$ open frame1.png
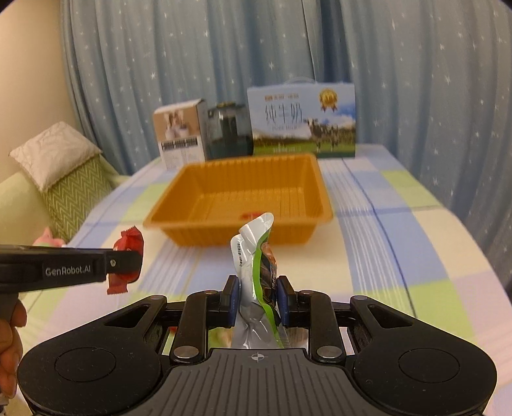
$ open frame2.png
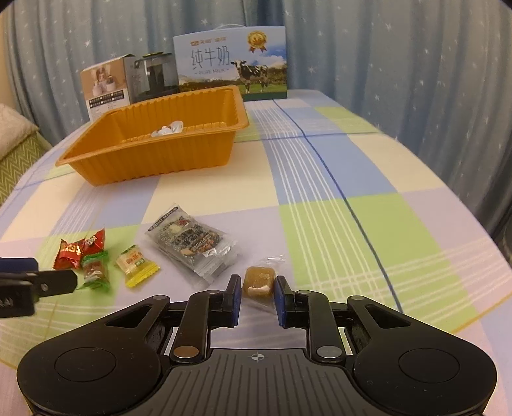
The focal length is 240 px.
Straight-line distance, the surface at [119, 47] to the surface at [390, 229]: forty-three inches.
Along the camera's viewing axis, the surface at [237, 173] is twelve inches out.
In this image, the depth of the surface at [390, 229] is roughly eight inches.
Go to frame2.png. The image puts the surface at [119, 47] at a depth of twenty-nine inches.
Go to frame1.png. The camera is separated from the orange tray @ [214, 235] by fourteen inches.
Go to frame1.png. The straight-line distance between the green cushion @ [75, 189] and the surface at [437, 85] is sixty-three inches.
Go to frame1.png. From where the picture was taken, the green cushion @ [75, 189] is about forty inches away.
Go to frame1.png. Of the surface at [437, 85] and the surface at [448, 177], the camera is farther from the surface at [448, 177].
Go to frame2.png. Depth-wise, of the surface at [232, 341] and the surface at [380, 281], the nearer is the surface at [232, 341].
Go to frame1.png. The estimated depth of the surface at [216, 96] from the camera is thirty-five inches.
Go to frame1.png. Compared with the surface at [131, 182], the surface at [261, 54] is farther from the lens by five inches.
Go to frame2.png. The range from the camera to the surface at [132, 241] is nine inches.
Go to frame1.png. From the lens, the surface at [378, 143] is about twenty-nine inches away.
